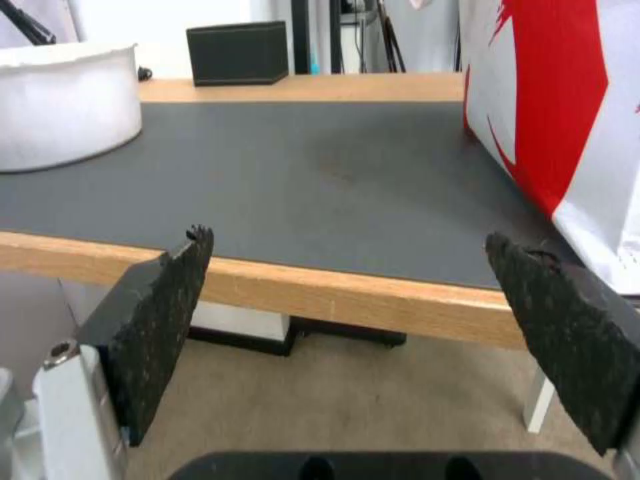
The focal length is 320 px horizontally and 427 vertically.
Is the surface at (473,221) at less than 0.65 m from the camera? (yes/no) yes
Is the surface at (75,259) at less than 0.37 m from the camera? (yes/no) yes
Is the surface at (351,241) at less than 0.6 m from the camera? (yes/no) yes
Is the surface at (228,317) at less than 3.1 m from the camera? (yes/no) yes
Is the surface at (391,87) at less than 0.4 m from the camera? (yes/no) no
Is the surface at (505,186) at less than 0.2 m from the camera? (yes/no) no
